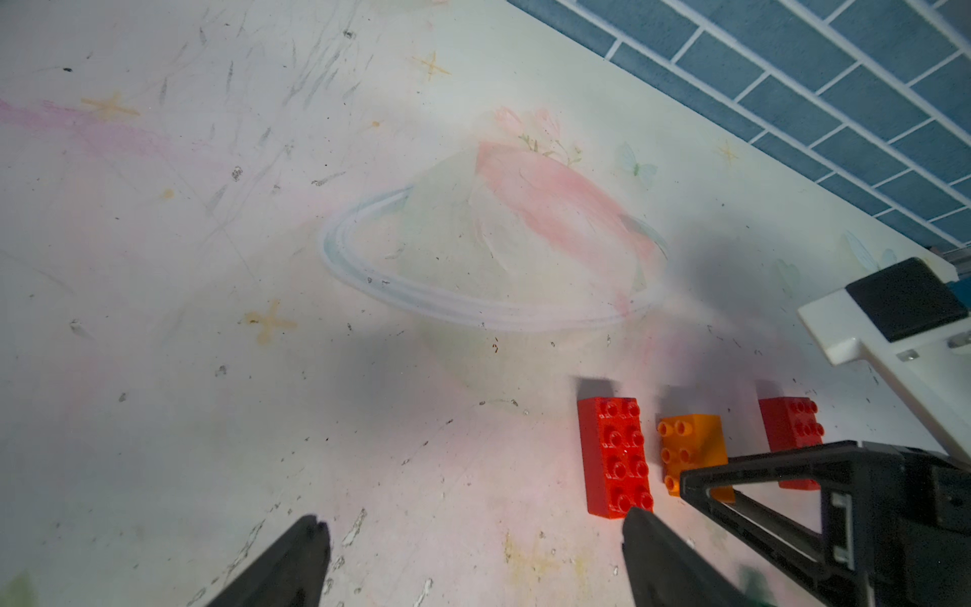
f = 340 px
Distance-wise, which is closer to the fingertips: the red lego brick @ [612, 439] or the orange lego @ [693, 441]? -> The red lego brick.
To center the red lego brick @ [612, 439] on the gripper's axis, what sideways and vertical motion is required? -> 0.081 m right, then 0.060 m down.
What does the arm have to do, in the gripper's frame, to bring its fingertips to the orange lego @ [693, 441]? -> 0.134 m right, then 0.066 m down, then 0.094 m forward.
